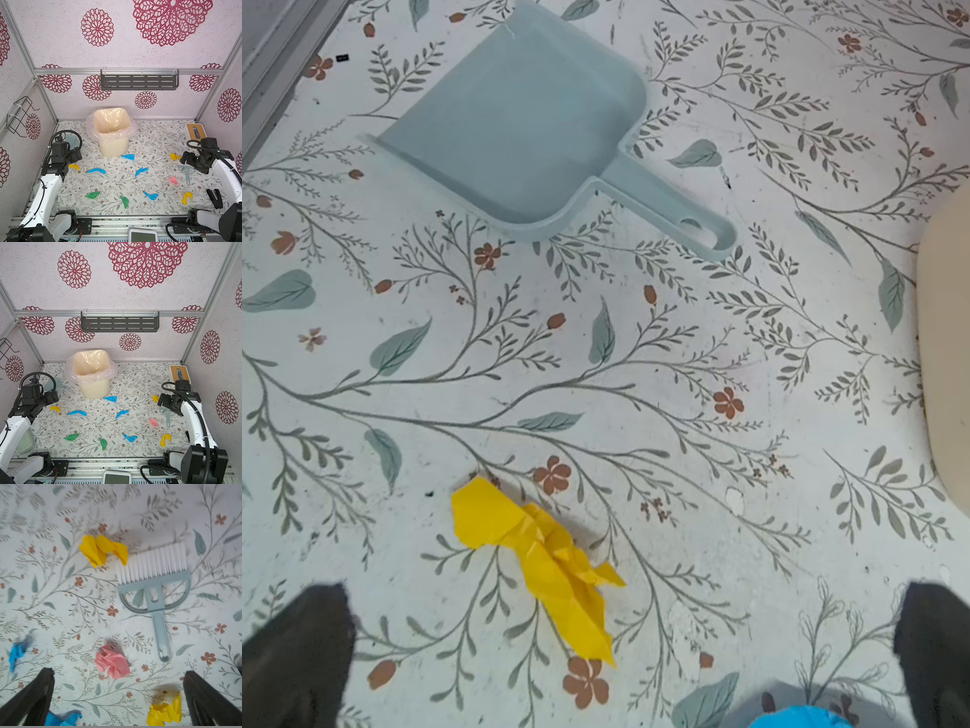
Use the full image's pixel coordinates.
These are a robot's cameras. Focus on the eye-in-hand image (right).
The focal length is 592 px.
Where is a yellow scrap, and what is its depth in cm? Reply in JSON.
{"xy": [535, 560], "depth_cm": 24.3}
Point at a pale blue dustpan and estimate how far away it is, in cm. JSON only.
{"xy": [526, 122], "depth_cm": 33.3}
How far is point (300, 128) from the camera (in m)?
0.315
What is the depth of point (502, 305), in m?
0.294
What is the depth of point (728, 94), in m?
0.367
